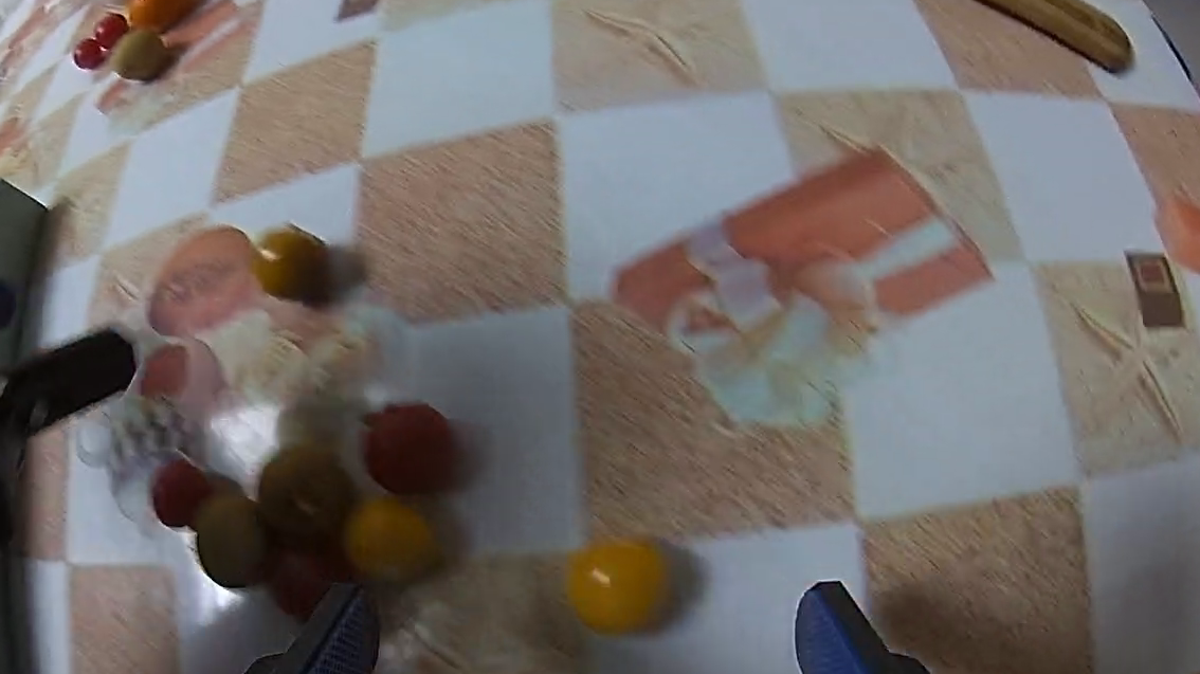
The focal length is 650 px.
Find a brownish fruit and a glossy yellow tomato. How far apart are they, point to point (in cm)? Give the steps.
Brownish fruit: at (228, 524), depth ≈ 14.8 cm
Glossy yellow tomato: at (615, 581), depth ≈ 13.5 cm
Offset in the image plane ≈ 9.8 cm
Depth offset = 14.8 − 13.5 = 1.3 cm
Total distance = √(offset in the image plane² + depth offset²) = √(9.8² + 1.3²) = 9.9 cm
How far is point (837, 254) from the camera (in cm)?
16.0
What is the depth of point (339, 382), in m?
0.176
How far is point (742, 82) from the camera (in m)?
0.177
